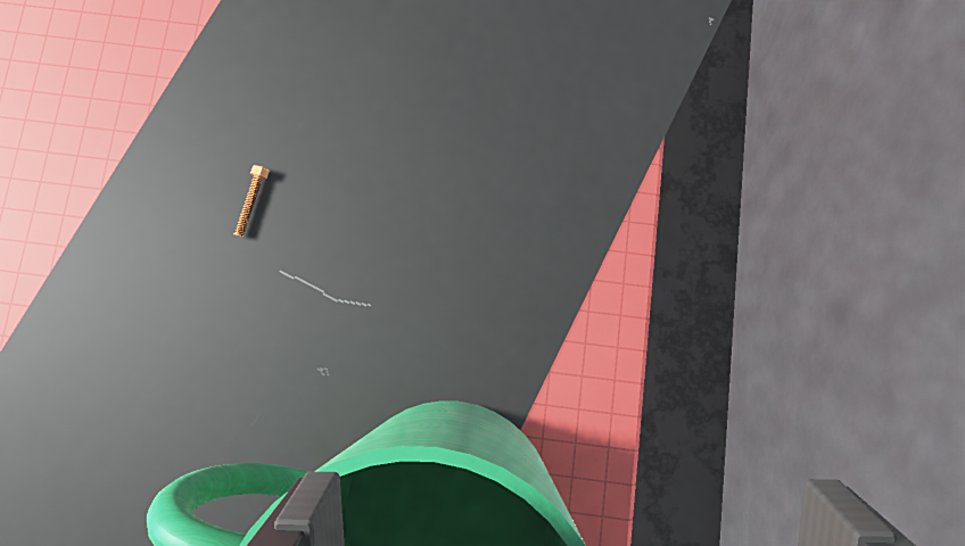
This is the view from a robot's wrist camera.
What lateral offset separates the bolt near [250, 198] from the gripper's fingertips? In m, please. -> Roughly 0.117 m to the left.
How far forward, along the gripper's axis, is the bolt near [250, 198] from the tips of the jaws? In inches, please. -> Something like 5.4 in.
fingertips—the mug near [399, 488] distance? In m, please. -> Approximately 0.129 m.
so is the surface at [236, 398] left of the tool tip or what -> Yep.
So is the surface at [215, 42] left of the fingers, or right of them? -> left
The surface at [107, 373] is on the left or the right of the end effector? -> It's left for the surface at [107, 373].
